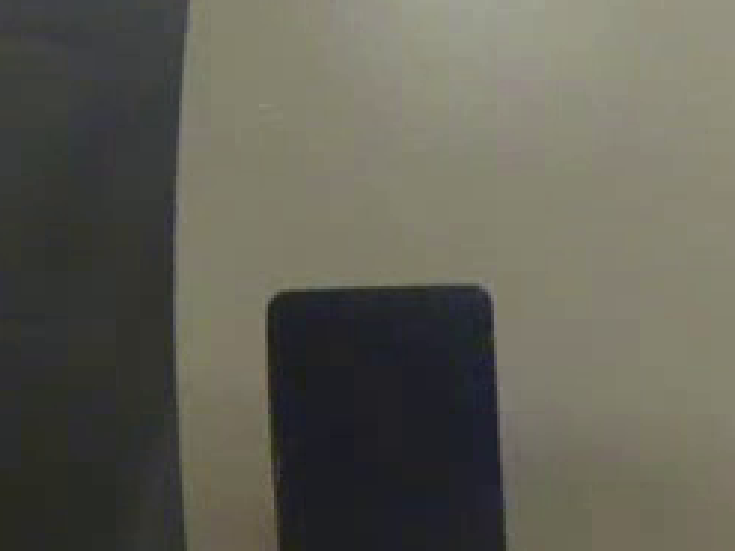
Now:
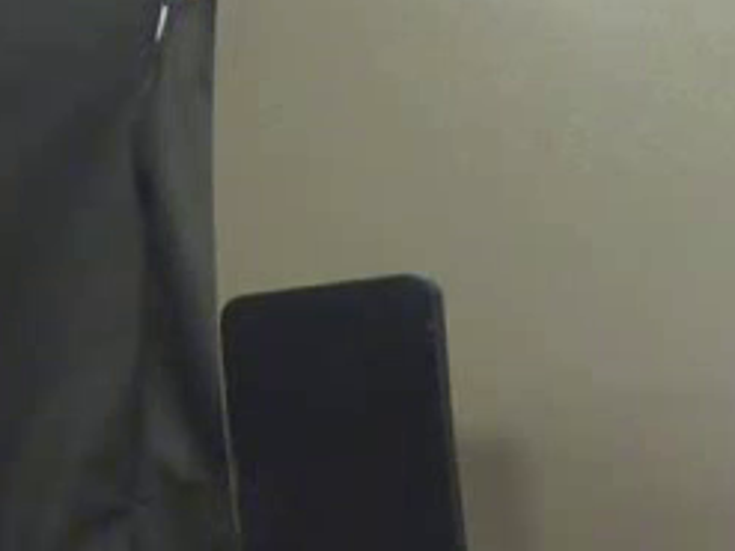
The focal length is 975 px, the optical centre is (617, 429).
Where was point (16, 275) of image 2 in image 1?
[167, 270]
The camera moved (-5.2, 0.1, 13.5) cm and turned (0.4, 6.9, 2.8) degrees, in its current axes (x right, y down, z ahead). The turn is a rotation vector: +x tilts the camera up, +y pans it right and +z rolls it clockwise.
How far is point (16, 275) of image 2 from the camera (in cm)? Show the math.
Same point in image 1: (167, 270)
Lens distortion: too large to triangulate
Depth ~ 86.5 cm
